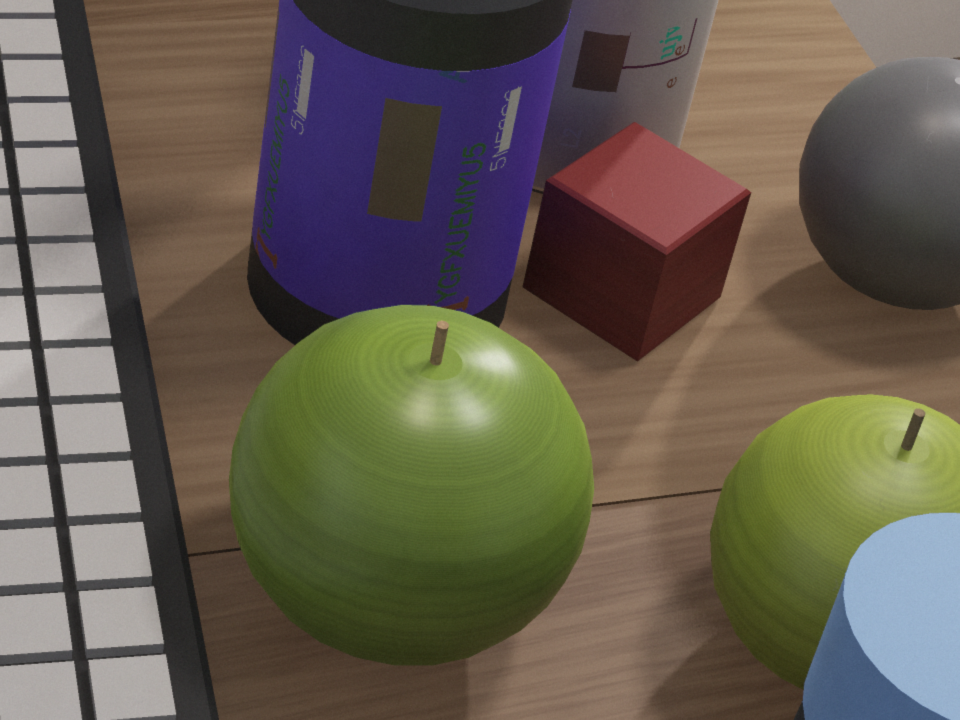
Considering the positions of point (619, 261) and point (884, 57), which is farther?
point (884, 57)

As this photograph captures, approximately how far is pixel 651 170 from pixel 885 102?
62 mm

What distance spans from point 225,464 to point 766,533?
0.134 m

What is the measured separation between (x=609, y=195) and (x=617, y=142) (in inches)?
0.90

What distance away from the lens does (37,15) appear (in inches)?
26.09

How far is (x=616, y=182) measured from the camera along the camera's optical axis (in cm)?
60.9

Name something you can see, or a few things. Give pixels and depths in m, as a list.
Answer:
- cube [635,239]: 0.597 m

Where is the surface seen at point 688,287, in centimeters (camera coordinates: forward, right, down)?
(61.7, 5.3, -1.9)

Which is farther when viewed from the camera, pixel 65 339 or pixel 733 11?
pixel 733 11

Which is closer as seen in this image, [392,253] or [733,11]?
[392,253]

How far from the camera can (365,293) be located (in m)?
0.583

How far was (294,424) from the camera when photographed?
0.494 meters

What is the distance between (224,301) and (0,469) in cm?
9.6

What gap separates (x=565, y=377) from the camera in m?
0.609

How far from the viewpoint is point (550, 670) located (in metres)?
0.538

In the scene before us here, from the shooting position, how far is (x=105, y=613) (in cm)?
50.8

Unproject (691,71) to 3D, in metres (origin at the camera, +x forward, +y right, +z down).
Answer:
(0.648, 0.057, -0.078)

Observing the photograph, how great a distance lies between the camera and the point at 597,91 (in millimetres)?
634
